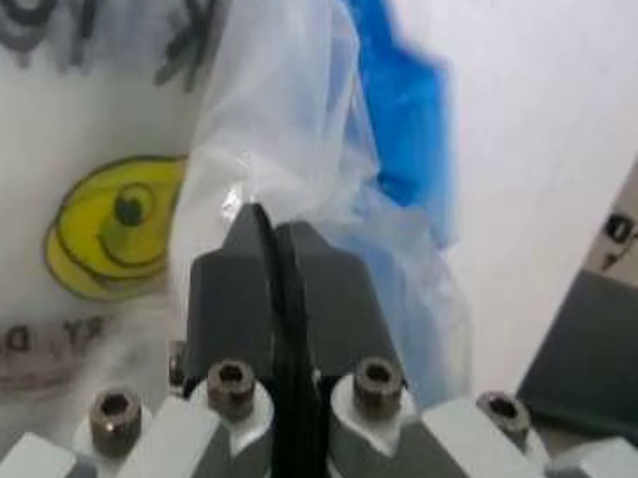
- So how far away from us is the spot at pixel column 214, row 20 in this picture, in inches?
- 11.1 inches
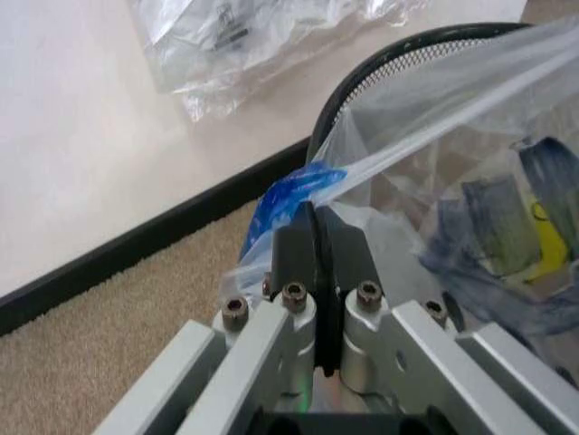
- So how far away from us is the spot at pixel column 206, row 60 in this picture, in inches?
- 10.8 inches
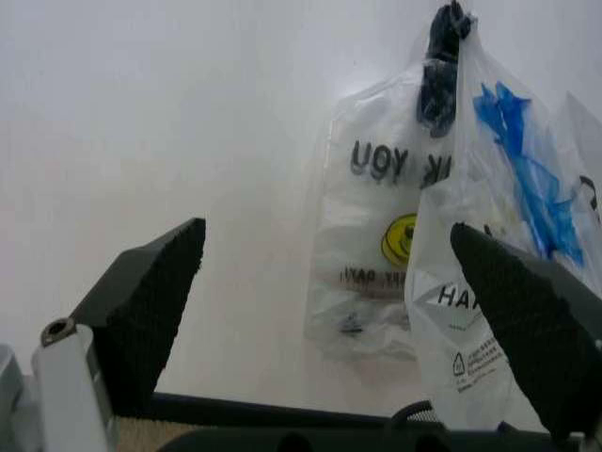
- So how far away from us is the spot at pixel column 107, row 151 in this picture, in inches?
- 19.4 inches
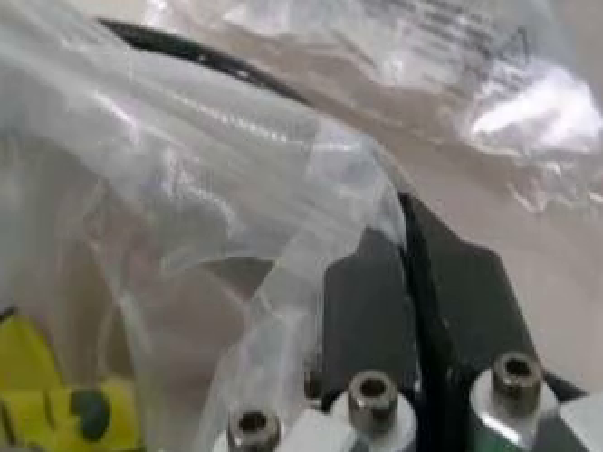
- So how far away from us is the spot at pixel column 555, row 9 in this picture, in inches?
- 12.5 inches
